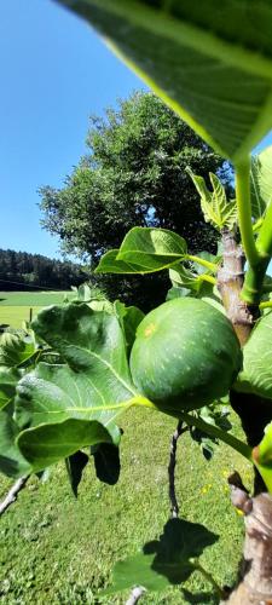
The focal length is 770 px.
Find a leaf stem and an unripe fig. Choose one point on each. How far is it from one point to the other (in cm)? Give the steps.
Leaf stem: pixel (246, 211), depth ≈ 27.1 cm
Unripe fig: pixel (185, 355), depth ≈ 32.4 cm
Gap across the image ≈ 5.7 cm
Depth gap = 32.4 - 27.1 = 5.3 cm
Total distance = sqrt(gap across the image^2 + depth gap^2) = sqrt(5.7^2 + 5.3^2) = 7.8 cm
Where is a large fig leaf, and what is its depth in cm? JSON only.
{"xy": [74, 385], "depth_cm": 36.6}
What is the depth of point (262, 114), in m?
0.189
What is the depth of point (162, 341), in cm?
33.1
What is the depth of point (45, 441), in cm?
30.0
